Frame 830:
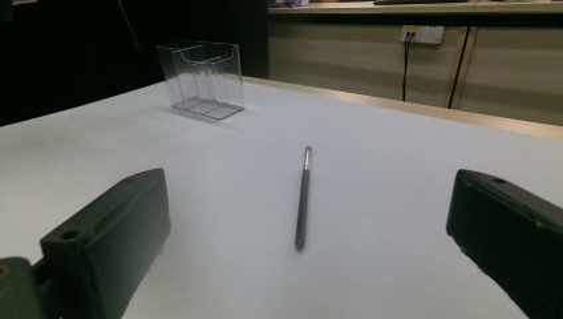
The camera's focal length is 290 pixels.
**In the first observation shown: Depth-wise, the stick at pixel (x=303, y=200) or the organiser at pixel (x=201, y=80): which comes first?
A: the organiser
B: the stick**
B

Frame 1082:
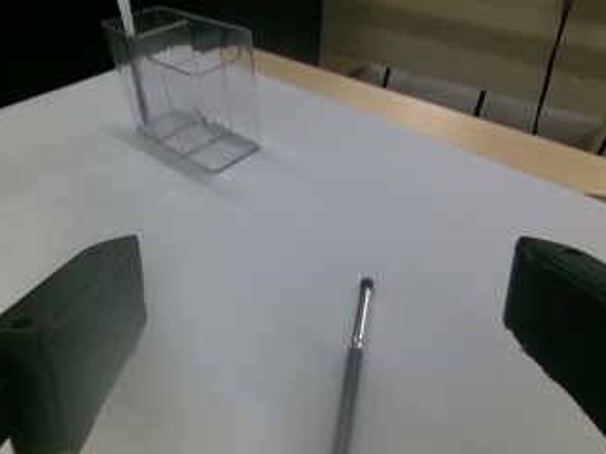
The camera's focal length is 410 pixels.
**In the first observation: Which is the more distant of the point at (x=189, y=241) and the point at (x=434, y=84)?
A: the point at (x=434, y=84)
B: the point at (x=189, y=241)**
A

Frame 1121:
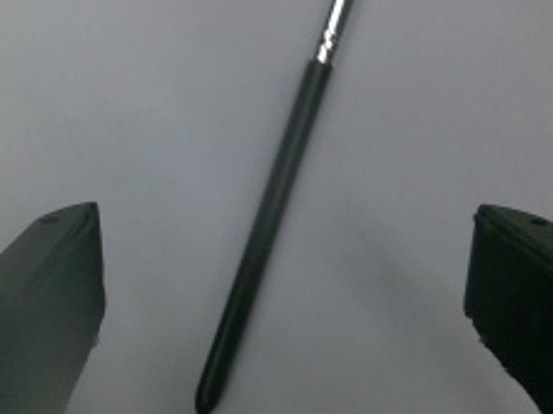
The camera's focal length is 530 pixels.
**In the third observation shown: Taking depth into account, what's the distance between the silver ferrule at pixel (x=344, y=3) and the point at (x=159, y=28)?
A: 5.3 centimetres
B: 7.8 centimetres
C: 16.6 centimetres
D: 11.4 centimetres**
A

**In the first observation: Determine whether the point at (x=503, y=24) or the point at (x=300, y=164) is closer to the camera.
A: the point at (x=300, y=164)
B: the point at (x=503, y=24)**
A

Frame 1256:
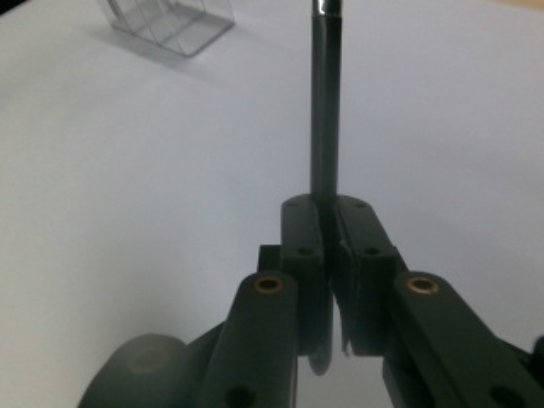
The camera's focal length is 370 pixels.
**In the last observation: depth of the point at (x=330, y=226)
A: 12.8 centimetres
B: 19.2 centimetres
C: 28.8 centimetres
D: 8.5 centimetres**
D

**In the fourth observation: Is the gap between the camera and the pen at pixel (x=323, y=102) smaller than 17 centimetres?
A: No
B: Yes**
B

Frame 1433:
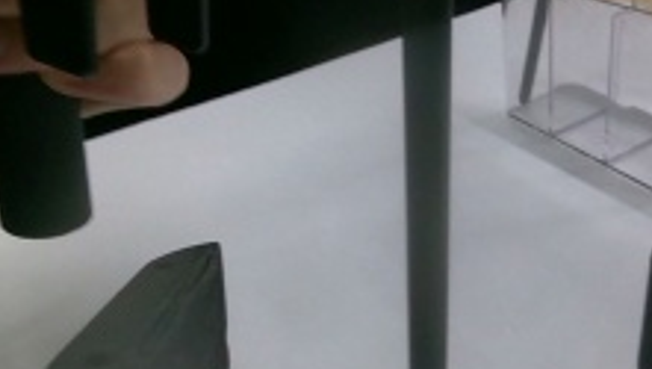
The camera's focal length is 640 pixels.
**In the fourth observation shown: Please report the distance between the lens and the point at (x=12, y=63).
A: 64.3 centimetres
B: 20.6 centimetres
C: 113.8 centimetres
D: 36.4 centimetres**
D

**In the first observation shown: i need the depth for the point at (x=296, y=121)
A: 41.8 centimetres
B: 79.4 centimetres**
A

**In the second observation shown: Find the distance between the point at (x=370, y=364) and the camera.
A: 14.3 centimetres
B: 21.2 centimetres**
B

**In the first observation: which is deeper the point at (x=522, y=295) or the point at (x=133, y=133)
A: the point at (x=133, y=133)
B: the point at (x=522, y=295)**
A

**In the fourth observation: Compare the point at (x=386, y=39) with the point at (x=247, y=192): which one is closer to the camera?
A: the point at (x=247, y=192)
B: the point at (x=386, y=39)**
A

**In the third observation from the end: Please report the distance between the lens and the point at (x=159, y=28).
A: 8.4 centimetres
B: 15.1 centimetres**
B

